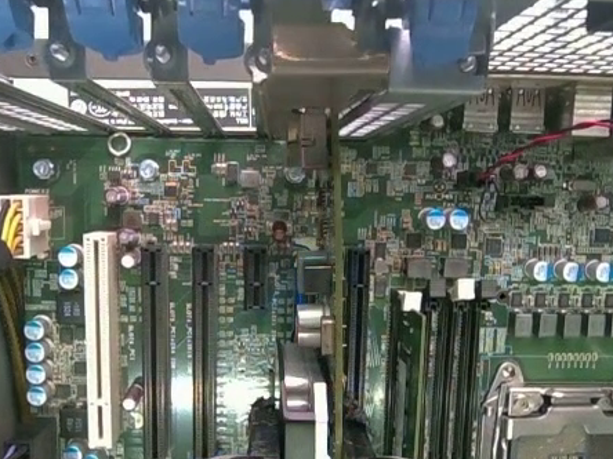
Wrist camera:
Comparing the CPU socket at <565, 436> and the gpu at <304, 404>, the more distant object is the CPU socket.
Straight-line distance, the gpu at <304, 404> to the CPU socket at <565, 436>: 157mm.
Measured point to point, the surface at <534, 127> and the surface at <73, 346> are 201mm apart.
